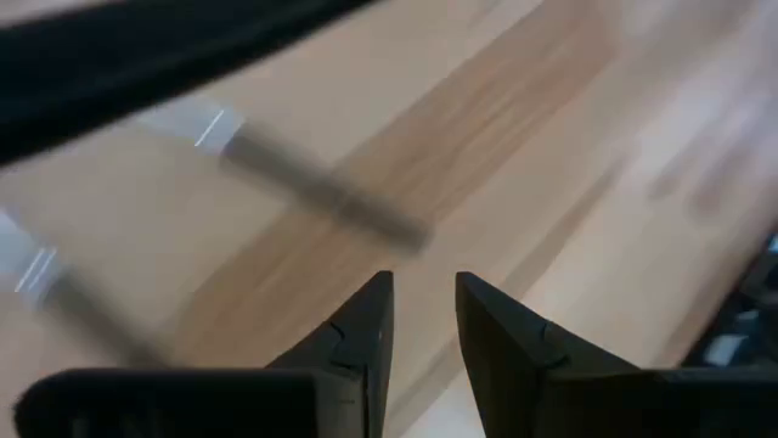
Report the distance the blurred brush at pixel 325,194 lies ahead of the fingertips along the gripper's heading. I need it in m. Tell me briefly.
Answer: Close to 0.050 metres.
how far is the blurred brush at pixel 325,194 off the gripper centerline, left or right? I need it in m. Tell me briefly.
Answer: Should be 0.036 metres to the left.
For the tool to point directly at the blurred brush at pixel 325,194, does it move up or down in the camera picture? Tell me briefly.
Answer: Should be up.
